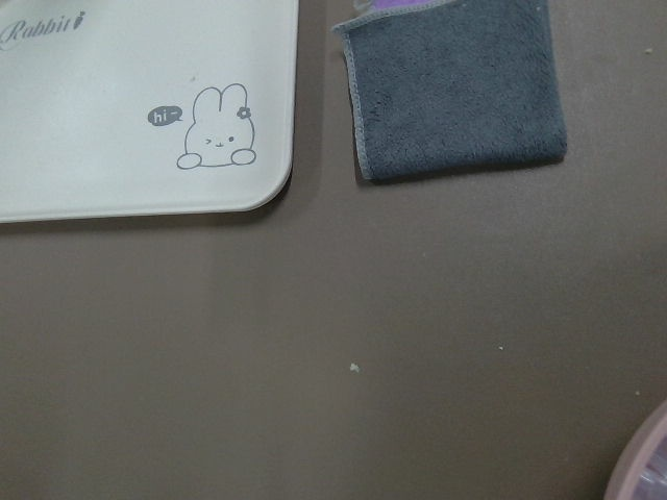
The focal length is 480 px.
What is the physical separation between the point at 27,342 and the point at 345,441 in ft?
0.791

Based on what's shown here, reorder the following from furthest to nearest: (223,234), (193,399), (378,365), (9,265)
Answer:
1. (9,265)
2. (223,234)
3. (193,399)
4. (378,365)

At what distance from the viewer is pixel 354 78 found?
0.322 meters

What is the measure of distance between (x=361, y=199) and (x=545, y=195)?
4.34 inches

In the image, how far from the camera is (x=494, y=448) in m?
0.261

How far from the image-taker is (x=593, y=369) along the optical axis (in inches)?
10.17

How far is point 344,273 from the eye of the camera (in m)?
0.302

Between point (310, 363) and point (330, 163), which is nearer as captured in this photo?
point (310, 363)

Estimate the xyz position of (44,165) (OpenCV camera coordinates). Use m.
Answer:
(-0.227, -0.065, 0.375)

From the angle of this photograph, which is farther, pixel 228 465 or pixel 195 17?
pixel 195 17

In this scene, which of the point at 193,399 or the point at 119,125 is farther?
the point at 119,125

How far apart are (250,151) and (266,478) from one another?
0.690 feet

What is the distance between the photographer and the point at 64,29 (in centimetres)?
40.4

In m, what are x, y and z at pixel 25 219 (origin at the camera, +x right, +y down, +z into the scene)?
(-0.230, -0.022, 0.358)

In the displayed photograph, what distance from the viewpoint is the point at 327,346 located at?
29.5cm

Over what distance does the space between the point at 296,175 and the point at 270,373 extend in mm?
130

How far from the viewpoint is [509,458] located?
0.259 m

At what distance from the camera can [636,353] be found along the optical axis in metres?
0.255

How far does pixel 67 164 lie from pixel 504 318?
1.097ft

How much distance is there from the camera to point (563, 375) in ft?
0.857

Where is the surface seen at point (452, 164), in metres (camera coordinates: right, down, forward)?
(0.071, -0.051, 0.291)

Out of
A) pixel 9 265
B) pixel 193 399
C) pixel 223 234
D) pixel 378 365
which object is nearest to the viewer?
pixel 378 365

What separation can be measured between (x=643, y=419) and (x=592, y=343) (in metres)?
0.044
